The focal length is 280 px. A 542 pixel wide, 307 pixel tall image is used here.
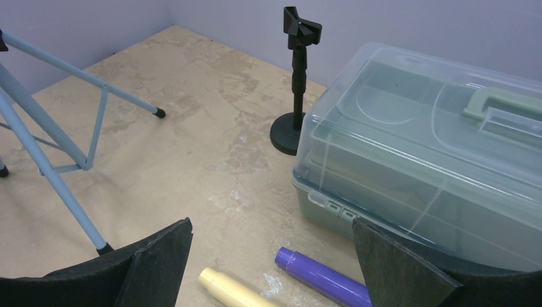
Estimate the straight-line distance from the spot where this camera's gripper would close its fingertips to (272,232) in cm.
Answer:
29.7

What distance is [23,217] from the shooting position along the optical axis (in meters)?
0.466

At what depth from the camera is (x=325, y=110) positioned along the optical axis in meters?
0.293

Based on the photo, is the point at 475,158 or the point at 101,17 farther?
the point at 101,17

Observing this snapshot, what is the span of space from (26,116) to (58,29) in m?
0.231

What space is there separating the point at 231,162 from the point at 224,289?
0.232m

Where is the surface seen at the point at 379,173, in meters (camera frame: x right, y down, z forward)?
(0.103, 0.016, 0.277)

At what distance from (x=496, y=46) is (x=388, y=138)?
0.294 metres

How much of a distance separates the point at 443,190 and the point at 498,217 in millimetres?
46

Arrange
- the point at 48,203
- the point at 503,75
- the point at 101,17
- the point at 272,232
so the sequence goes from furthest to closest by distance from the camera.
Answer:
the point at 101,17
the point at 48,203
the point at 272,232
the point at 503,75

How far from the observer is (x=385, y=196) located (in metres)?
0.290

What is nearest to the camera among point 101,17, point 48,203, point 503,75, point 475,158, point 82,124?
point 475,158

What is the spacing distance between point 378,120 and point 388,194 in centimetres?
7.8

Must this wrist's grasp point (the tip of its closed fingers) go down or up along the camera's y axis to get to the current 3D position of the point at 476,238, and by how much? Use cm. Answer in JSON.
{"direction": "down", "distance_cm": 4.1}

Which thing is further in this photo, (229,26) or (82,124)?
(229,26)

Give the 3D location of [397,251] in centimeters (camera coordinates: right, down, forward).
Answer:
(4.1, 3.2, 9.3)

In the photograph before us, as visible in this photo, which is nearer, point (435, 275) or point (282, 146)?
point (435, 275)

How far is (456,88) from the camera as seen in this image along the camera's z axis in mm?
305

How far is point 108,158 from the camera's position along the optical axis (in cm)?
54.4

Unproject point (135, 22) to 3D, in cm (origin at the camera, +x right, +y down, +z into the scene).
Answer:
(-42.1, -40.3, 82.1)

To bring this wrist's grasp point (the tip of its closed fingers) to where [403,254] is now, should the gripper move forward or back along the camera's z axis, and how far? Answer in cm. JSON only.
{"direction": "back", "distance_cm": 5.7}

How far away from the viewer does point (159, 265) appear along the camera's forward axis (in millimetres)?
103

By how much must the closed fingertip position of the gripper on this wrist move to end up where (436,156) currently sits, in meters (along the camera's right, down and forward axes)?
(0.147, -0.036, 0.103)

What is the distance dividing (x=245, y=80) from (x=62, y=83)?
48.0 cm

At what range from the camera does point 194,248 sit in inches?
16.57

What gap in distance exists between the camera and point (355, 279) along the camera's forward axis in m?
0.383

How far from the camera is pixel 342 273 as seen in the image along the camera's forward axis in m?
0.388
